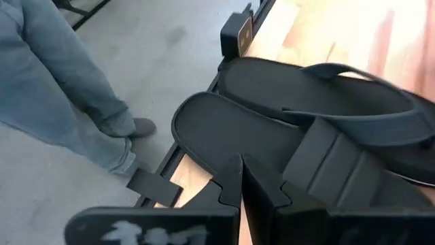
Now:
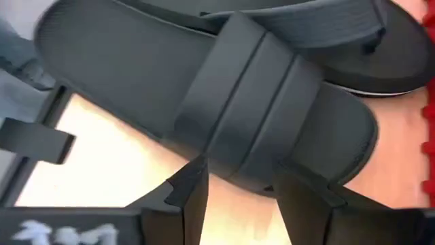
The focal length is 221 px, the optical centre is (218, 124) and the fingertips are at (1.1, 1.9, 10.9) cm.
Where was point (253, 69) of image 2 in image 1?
[328, 159]
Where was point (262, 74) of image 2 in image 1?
[335, 163]
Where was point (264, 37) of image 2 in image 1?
[337, 136]
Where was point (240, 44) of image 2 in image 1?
[320, 141]
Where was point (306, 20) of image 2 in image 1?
[370, 127]
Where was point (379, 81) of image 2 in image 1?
[432, 174]
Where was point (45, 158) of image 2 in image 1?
[160, 201]
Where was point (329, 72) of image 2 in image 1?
[387, 162]
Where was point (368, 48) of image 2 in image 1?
[423, 146]
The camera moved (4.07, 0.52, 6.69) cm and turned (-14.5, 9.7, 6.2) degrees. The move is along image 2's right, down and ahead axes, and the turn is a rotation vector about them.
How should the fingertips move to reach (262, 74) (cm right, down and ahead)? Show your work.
Same point in image 1: (335, 163)
Lens distortion: small, but the point shifts too little to triangulate reliably
Estimated depth ≈ 13.7 cm
Right of the camera = (x - centre x) × depth / focal length = (262 - 218) × 13.7 / 221 = 2.7 cm
Down from the camera = (y - centre y) × depth / focal length = (74 - 124) × 13.7 / 221 = -3.1 cm
Offset = (right, down, depth) - fingertips = (2.7, -3.1, 13.7) - (1.1, 1.9, 10.9) = (1.6, -5.0, 2.8) cm
Between the fingers? no
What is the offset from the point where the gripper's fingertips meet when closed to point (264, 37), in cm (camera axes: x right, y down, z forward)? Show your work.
Same point in image 1: (337, 136)
Lens distortion: small
Without the rotation = (337, 136) rotated by (14.5, -9.7, -6.2) degrees = (292, 70)
Disparity in y = 70 - 37 = 33 px
Pixels from centre = 70 - 124 = -54 px
Depth = (focal length × move down - pixels from centre × move ahead) / disparity = (221 × 0.52 - (-54) × 6.69) / 33 = (114.92 - (-361.26)) / 33 = 476.18 / 33 = 14.4 cm
Right of the camera = (x - centre x) × depth / focal length = (264 - 218) × 14.4 / 221 = 3.0 cm
Down from the camera = (y - centre y) × depth / focal length = (37 - 124) × 14.4 / 221 = -5.7 cm
Offset = (right, down, depth) - fingertips = (3.0, -5.7, 14.4) - (1.1, 1.9, 10.9) = (1.9, -7.6, 3.5) cm
Between the fingers? no
